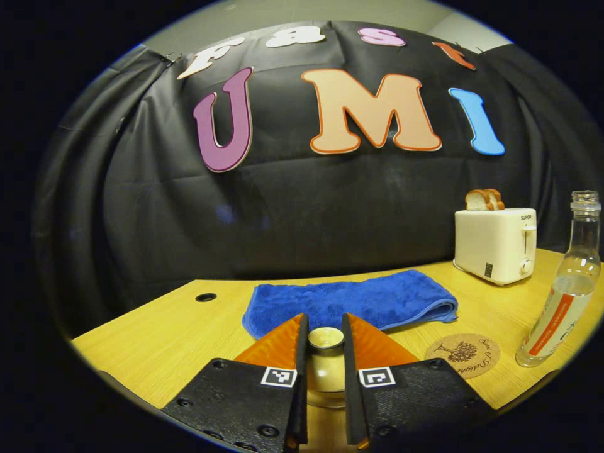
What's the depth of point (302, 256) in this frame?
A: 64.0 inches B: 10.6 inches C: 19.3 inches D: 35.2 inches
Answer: C
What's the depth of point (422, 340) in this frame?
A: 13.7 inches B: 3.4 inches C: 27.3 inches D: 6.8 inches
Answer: D
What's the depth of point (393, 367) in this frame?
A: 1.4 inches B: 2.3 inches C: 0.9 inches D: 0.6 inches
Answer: B
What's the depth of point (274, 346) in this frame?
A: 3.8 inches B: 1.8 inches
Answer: A
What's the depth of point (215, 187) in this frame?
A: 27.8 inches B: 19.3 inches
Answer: B
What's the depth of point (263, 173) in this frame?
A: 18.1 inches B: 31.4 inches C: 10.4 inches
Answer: A
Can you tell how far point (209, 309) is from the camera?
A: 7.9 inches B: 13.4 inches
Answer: B
